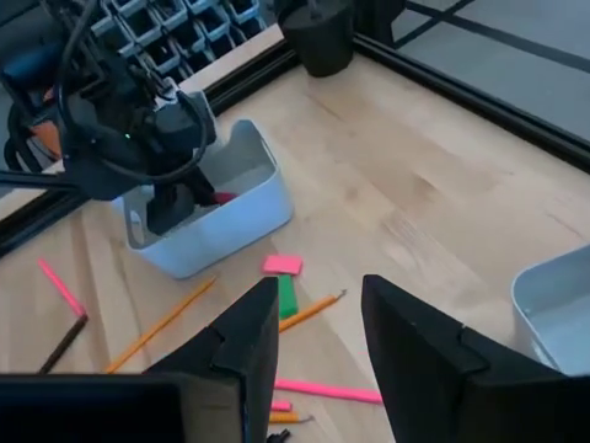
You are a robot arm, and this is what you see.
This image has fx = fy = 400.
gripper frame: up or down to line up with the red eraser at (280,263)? Down
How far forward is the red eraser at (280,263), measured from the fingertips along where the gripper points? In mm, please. 315 mm
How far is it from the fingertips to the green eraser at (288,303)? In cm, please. 32.0 cm
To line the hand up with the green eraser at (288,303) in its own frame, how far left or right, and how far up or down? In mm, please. Left: 3 mm, then down: 171 mm
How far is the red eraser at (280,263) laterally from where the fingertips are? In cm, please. Left: 1.1 cm
